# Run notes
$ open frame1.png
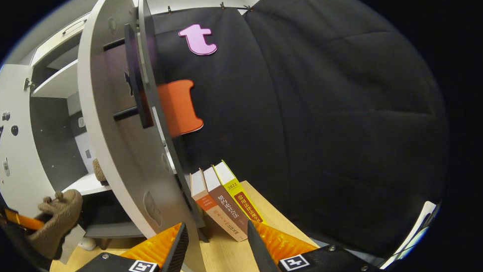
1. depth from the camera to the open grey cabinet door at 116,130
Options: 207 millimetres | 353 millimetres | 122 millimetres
122 millimetres
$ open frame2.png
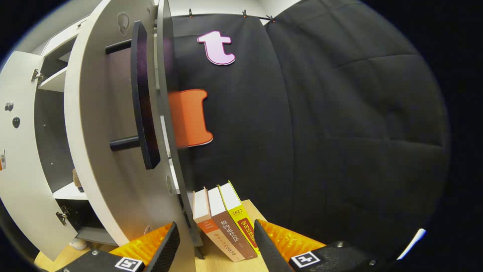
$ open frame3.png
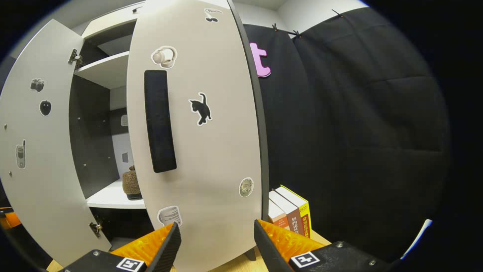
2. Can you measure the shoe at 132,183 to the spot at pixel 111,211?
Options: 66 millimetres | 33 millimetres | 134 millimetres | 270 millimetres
270 millimetres
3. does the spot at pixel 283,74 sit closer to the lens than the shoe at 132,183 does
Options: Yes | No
No
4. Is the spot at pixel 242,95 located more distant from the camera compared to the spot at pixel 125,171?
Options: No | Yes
No
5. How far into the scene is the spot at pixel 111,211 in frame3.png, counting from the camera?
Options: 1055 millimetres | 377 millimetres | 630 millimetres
377 millimetres
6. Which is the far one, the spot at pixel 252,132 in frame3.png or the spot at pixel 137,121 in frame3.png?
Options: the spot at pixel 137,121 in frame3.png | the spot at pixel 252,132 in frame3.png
the spot at pixel 252,132 in frame3.png
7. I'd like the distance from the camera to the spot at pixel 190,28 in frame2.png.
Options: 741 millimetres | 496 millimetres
741 millimetres
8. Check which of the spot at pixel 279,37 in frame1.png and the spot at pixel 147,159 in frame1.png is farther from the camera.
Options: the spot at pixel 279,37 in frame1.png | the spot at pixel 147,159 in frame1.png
the spot at pixel 279,37 in frame1.png
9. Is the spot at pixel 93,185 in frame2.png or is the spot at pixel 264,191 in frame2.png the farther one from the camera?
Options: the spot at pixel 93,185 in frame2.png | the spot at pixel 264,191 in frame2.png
the spot at pixel 264,191 in frame2.png
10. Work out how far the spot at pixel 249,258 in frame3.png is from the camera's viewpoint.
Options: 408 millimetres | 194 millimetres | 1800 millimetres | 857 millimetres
408 millimetres
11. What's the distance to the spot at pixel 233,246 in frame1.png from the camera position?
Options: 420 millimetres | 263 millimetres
420 millimetres
